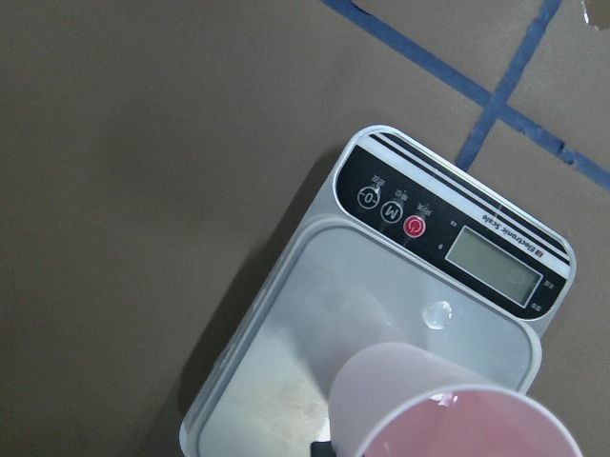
| point 114,389 depth from viewpoint | 9.5 in |
| point 205,394 depth value | 9.4 in |
| point 103,139 distance to camera | 9.3 in |
